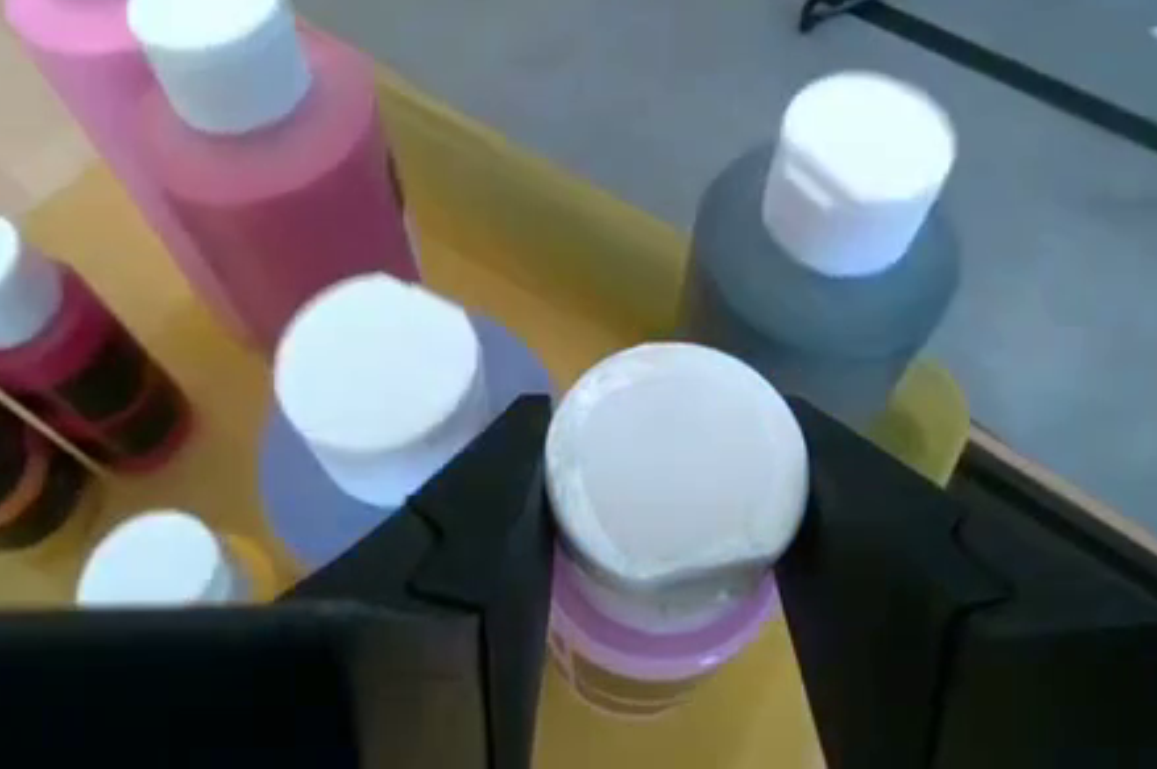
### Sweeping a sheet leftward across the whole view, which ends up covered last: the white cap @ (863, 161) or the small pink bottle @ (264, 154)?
the small pink bottle

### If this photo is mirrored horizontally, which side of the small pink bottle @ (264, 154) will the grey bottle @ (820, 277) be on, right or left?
left

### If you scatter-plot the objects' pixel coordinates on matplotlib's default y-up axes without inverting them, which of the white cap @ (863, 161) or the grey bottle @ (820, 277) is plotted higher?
the grey bottle

